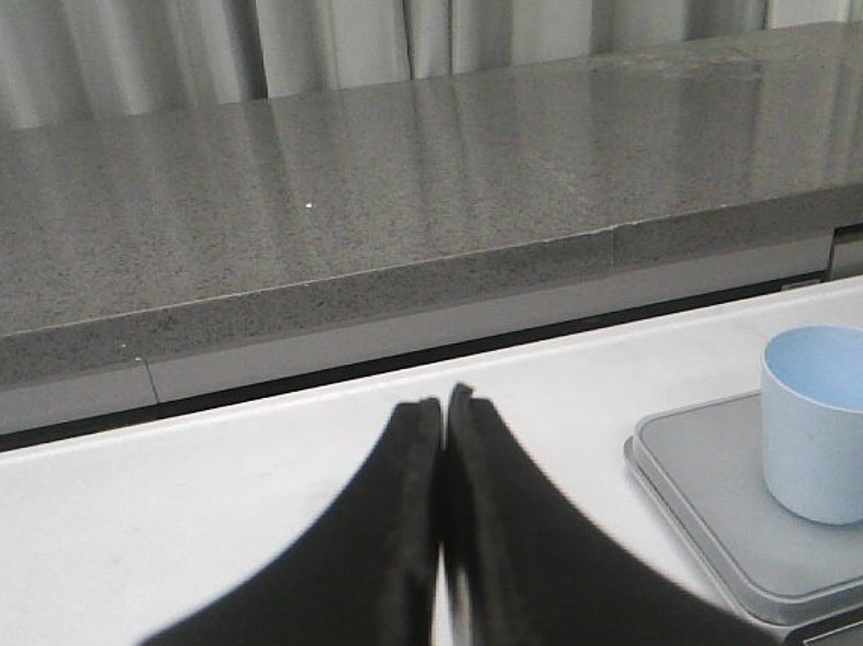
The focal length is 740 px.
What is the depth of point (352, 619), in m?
0.062
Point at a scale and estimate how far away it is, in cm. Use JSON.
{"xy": [839, 590], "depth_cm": 35.6}
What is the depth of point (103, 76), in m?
1.034
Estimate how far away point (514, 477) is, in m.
0.092
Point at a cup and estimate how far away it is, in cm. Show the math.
Location: (842, 389)
Endpoints: (843, 327), (843, 524)
Apparent span = 524 − 327 = 197 px
Real span ≈ 10.1 cm
Depth = focal length × real span ÷ apparent span = 740 × 10.1 ÷ 197 = 37.9 cm
